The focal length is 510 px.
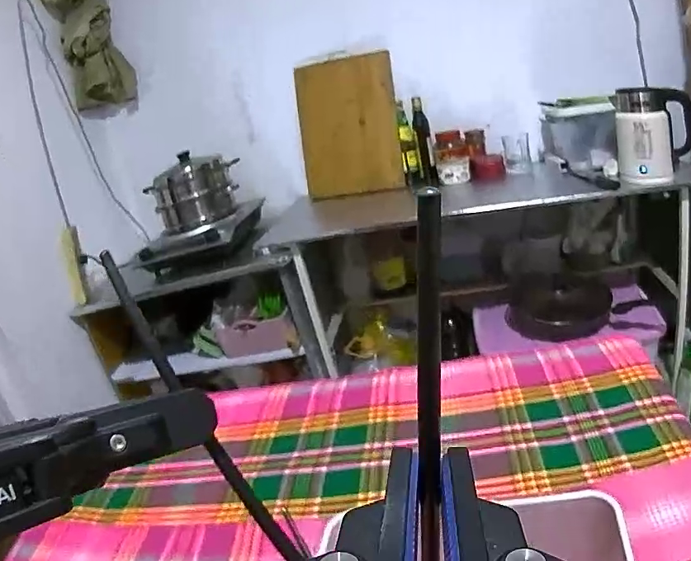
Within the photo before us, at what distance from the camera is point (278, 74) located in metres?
1.573

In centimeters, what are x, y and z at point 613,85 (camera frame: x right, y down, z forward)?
(83.2, -66.0, 139.3)

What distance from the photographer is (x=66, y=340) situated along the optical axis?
1.375 metres

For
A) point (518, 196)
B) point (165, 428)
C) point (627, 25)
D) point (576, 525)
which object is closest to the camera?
point (165, 428)

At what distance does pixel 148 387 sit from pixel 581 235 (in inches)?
58.16

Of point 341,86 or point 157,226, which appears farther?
point 157,226

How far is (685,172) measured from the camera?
1.084 metres

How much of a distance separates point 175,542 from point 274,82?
146.5 centimetres

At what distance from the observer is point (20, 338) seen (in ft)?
3.968

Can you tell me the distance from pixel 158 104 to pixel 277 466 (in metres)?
1.533

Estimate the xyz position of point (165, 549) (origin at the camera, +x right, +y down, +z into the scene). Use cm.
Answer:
(-18.7, 25.4, 42.7)

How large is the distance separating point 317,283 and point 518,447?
1005 mm

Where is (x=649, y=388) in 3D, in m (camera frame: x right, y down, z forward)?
(0.321, 0.110, 0.462)

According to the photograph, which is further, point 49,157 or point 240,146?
point 240,146

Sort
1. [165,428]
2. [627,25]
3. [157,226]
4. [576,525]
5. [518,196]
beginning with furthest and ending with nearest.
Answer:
[157,226] > [627,25] > [518,196] > [576,525] > [165,428]

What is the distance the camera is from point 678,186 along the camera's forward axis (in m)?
1.028

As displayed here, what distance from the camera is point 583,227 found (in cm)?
143.6

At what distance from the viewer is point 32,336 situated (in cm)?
125.2

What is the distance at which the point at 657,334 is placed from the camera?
1202 mm

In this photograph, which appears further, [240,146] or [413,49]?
[240,146]

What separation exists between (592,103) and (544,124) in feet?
0.712

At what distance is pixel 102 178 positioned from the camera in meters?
1.614

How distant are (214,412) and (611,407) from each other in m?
0.437
